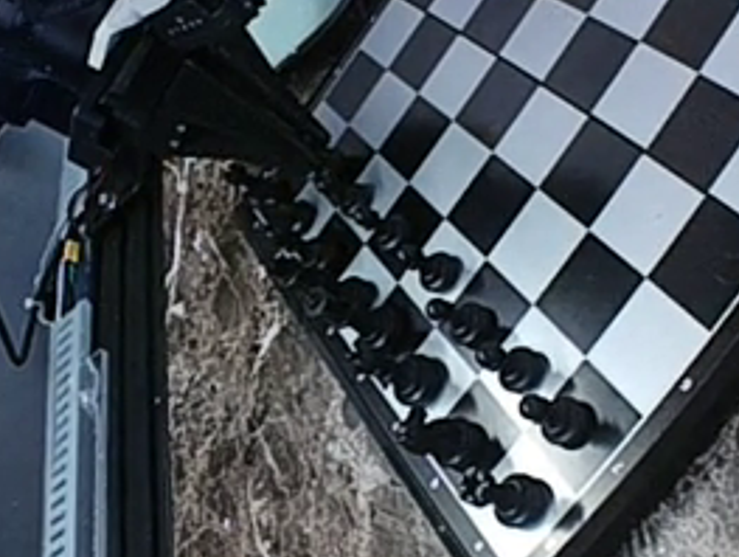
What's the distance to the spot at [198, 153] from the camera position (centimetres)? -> 43cm
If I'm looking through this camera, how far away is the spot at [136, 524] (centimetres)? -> 48cm
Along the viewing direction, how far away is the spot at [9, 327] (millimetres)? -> 696mm
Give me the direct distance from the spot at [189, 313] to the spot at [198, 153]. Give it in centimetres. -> 12cm
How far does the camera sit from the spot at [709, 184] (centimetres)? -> 29cm
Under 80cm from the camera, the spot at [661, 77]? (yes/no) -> yes
